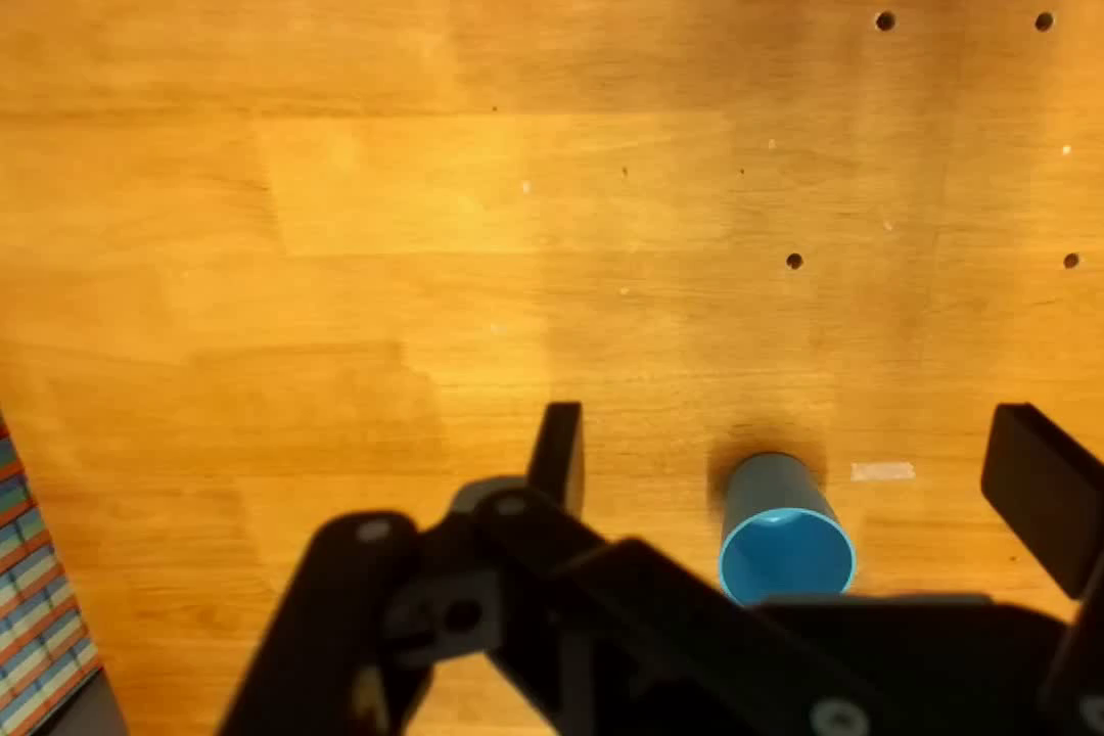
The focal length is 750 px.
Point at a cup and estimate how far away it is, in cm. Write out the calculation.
Position in the image: (782, 556)
Opposite edges: (722, 529), (842, 529)
Apparent size = 842 − 722 = 120 px
True size ≈ 7.3 cm
Depth = focal length × true size / apparent size = 750 × 7.3 / 120 = 45.6 cm
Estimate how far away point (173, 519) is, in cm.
53.7
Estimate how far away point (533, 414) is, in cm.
49.1
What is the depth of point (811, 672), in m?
0.072
